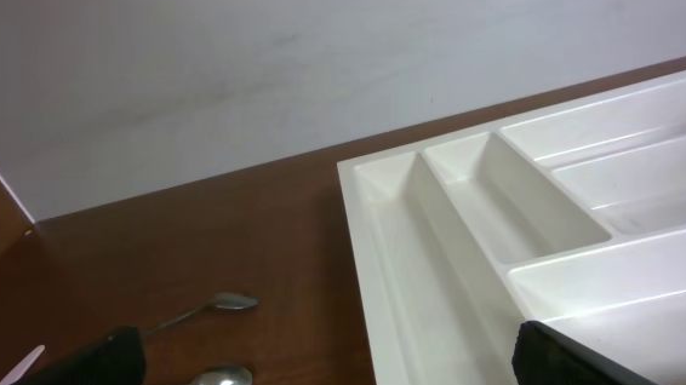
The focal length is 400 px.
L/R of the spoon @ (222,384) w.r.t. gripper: left
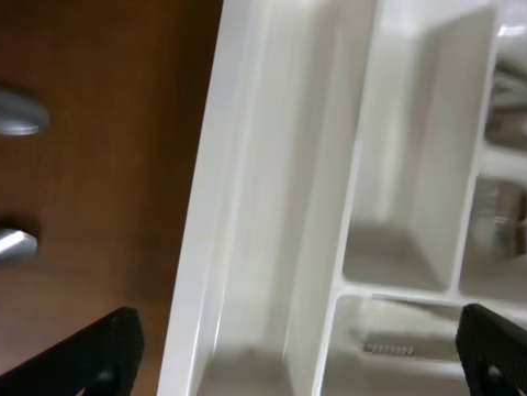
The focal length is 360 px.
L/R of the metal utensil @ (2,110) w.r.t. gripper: left
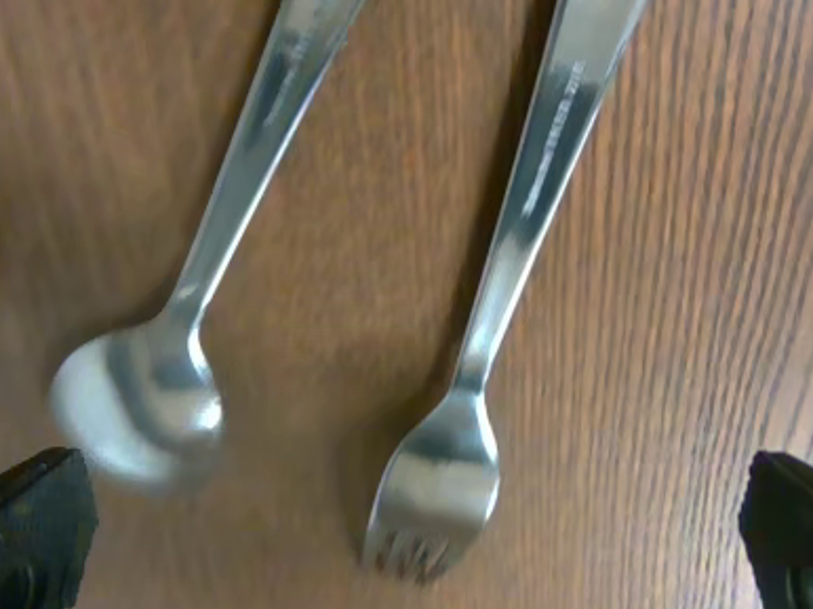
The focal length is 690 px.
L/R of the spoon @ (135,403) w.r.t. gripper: left
